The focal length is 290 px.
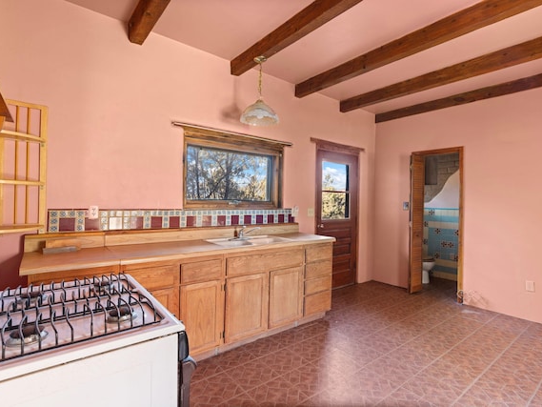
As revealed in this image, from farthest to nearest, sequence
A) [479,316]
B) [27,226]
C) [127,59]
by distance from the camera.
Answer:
[479,316]
[127,59]
[27,226]

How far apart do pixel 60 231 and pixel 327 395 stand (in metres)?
2.26

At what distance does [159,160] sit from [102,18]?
3.90 feet

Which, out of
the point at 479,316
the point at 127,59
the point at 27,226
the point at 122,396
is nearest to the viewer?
the point at 122,396

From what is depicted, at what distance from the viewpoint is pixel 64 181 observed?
230 centimetres

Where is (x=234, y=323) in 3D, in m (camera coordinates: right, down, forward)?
(-0.30, 1.01, 2.47)

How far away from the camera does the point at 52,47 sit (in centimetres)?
225

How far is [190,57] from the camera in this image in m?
2.84

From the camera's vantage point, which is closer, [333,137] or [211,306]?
[211,306]

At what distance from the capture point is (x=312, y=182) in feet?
12.7

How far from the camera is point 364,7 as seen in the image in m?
2.16

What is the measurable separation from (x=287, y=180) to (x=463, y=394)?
8.38 ft

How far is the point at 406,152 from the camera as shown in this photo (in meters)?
4.28

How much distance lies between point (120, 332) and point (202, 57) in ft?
8.85

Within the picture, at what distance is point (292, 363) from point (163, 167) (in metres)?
2.02

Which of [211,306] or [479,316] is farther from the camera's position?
[479,316]

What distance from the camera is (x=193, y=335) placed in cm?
225

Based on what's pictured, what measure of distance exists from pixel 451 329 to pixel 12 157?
4.03 m

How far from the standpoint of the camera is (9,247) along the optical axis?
6.92 ft

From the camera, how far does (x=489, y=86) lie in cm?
341

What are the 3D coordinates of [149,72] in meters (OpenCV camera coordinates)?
(-1.07, -1.15, 2.63)

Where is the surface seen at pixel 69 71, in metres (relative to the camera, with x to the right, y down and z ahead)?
(-1.53, -1.01, 2.30)

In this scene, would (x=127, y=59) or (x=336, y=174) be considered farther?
(x=336, y=174)
